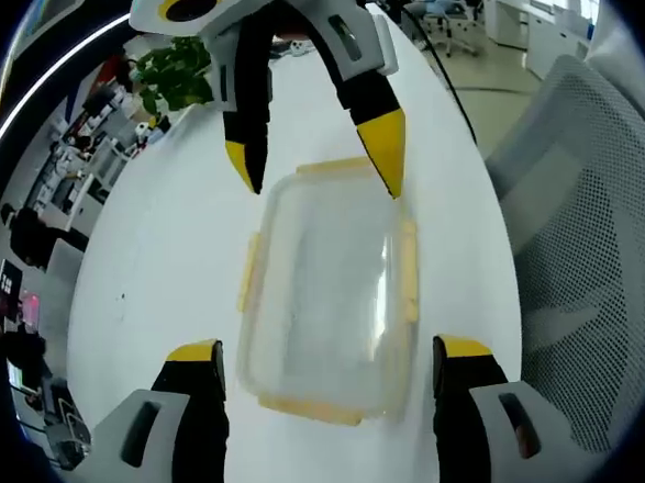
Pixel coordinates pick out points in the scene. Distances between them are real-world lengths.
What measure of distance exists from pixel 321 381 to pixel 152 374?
269 mm

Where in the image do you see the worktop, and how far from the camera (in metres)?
(179, 255), 0.308 metres

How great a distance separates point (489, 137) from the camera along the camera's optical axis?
1.072 metres

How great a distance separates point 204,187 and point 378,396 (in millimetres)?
388

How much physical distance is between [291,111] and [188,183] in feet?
0.784

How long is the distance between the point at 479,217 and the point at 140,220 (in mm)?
617

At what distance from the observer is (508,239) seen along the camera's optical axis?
0.569 ft

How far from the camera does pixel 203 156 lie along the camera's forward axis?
41.4 centimetres

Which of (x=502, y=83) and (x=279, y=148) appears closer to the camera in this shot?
(x=279, y=148)

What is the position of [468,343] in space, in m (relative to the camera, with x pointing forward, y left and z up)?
(0.087, -0.069, -0.049)

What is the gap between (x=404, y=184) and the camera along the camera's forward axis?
0.236 metres

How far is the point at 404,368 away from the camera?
163 mm

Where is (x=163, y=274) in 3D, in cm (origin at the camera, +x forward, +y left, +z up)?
(30.4, 25.2, -5.5)

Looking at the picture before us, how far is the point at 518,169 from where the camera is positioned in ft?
0.584

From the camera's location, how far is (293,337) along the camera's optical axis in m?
0.205

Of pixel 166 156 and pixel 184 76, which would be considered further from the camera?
pixel 166 156

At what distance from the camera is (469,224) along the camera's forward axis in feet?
0.638

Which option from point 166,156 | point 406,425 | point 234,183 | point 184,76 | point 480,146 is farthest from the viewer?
point 480,146

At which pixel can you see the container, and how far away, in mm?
(327, 288), 216 mm
